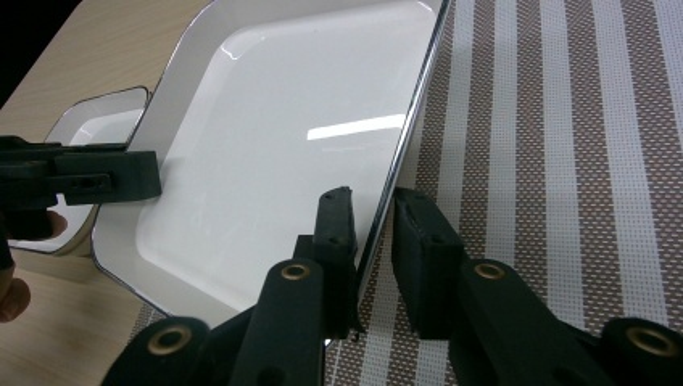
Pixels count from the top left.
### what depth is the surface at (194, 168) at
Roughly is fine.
7 inches, roughly.

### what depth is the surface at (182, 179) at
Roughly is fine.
7 inches, roughly.

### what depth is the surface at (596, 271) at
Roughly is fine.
5 inches, roughly.

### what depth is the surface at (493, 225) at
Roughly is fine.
6 inches, roughly.

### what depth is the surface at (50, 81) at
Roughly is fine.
19 inches, roughly.

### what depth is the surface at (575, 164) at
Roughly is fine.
6 inches, roughly.

